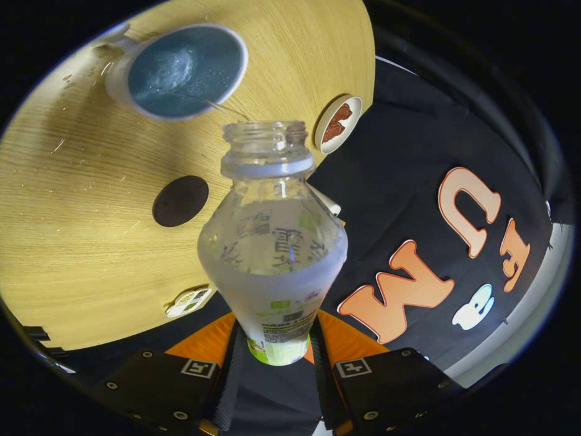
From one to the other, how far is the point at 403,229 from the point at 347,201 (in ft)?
0.721

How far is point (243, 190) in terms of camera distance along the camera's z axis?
7.0 centimetres

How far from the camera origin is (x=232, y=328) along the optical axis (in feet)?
0.358

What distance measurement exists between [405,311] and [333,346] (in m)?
0.652

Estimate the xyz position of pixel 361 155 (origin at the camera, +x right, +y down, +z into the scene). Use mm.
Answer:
(257, -261, 676)

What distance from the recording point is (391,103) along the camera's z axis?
0.675m

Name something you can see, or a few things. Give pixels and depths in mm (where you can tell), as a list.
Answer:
- dark round coaster (180, 201): 252 mm
- clear plastic bottle (273, 243)
- wooden table (80, 262)
- white cup (180, 69)

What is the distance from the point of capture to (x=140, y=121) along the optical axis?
13.7 centimetres

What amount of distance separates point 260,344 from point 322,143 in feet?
1.662

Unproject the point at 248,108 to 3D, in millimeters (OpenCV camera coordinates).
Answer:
(-58, -181, 248)

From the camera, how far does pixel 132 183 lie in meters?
0.172

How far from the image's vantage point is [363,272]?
0.606m

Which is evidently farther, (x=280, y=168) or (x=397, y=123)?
(x=397, y=123)

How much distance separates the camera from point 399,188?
625 mm

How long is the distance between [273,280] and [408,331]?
2.515 feet

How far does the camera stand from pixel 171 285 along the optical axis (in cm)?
37.9

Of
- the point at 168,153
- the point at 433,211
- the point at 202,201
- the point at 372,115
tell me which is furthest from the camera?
the point at 372,115

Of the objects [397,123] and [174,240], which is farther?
[397,123]
